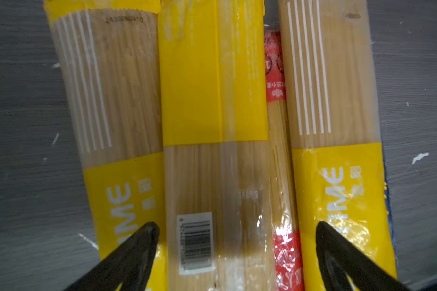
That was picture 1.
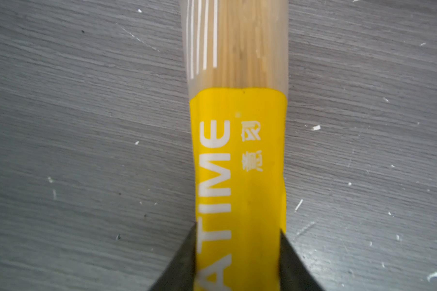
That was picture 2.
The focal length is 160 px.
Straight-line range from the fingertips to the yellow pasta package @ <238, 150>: 50 mm.
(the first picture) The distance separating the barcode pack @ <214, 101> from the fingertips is 79 mm.
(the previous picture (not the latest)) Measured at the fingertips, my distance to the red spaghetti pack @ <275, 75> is 114 mm.
